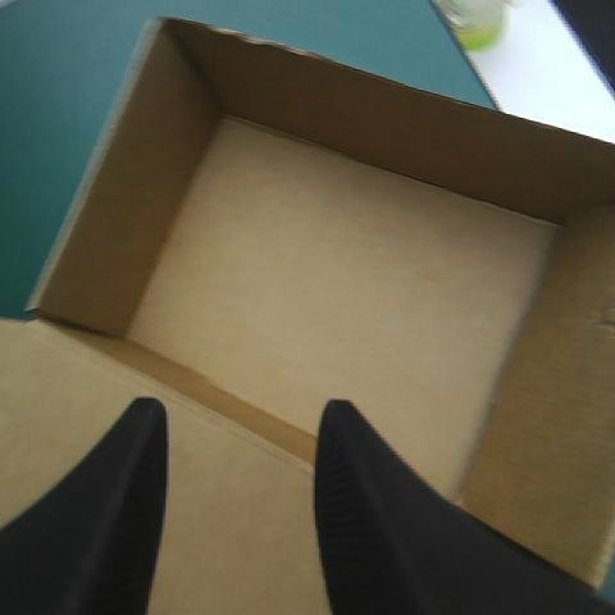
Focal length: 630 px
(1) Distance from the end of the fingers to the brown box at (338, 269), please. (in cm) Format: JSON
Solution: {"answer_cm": 30.0}
